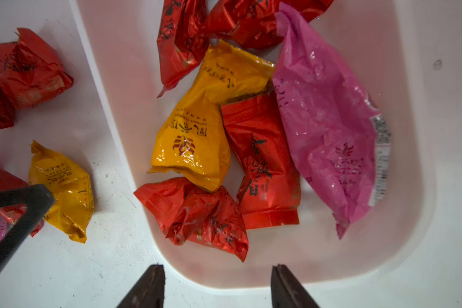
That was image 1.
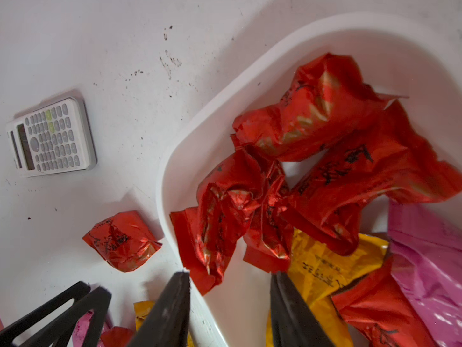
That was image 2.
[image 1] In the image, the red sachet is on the left.
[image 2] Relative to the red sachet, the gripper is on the left.
